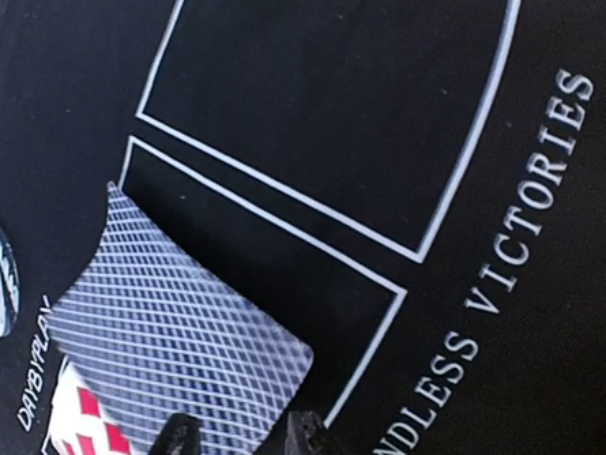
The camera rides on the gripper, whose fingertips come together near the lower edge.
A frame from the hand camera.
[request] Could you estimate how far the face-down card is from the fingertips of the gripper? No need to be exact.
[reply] About 3cm
